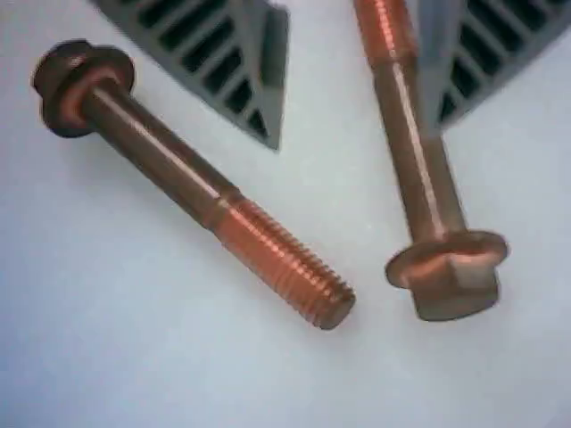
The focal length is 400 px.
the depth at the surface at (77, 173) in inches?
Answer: Approximately 6.4 in.
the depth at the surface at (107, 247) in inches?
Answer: Approximately 6.7 in.
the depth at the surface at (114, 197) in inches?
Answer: Approximately 6.6 in.
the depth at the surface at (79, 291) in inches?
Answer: Approximately 6.9 in.
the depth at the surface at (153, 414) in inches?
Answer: Approximately 7.7 in.
